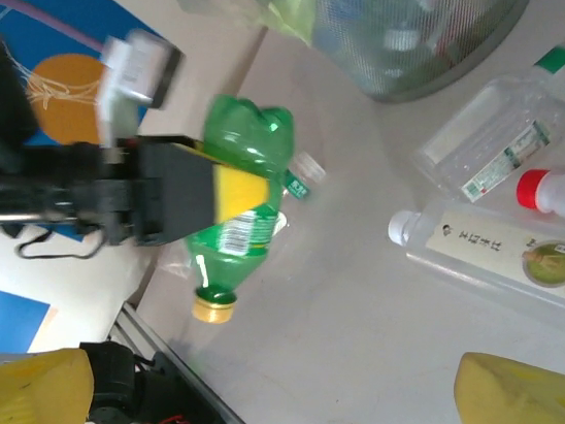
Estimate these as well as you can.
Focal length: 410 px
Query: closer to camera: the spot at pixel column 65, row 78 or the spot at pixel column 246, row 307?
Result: The spot at pixel column 246, row 307
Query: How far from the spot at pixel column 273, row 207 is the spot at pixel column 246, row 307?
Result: About 0.273m
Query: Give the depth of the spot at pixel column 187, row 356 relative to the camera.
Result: About 0.562m
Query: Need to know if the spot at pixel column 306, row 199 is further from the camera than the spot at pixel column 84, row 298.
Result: No
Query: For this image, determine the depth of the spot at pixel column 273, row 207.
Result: About 0.273m
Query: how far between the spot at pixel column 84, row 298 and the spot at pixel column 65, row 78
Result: About 0.394m
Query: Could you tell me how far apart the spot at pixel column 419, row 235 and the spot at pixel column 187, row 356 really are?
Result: About 0.392m
